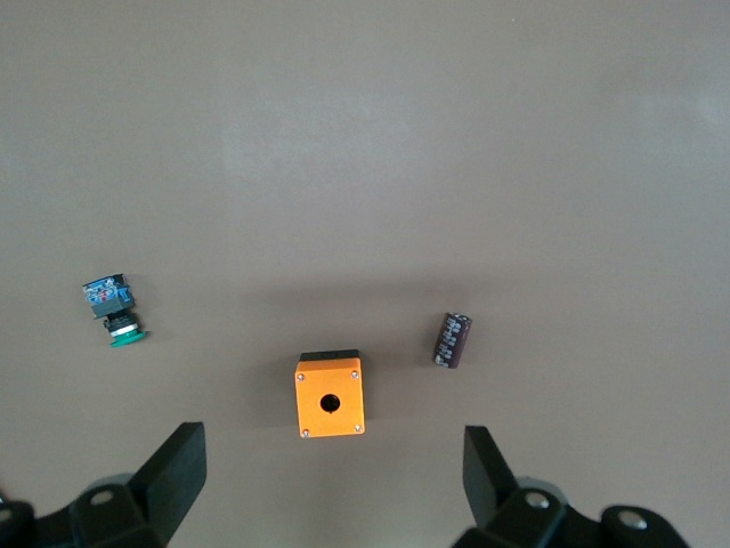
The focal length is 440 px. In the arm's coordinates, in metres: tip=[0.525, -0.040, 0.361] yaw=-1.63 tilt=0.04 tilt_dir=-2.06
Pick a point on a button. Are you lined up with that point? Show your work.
Button: at (112, 312)
Spot straight below the gripper: (343, 285)
Offset right in the image ≈ -0.258 m
Offset up in the image ≈ -0.021 m
Image right, in the arm's axes = (cos(yaw), sin(yaw)) = (cos(-1.63), sin(-1.63)) = (-0.059, -0.998)
Image up, in the arm's axes = (-sin(yaw), cos(yaw)) = (0.998, -0.059)
Move = offset right × image right + offset up × image up = -0.258 × (-0.059, -0.998) + (-0.021) × (0.998, -0.059) = (-0.006, 0.259) m
Goal = tip + move = (0.525, -0.040) + (-0.006, 0.259) = (0.519, 0.219) m
Distance to move = √((-0.006)² + 0.259²) = 0.259 m
Lined up (within 0.02 m)? 0.259 ≥ 0.02, so no
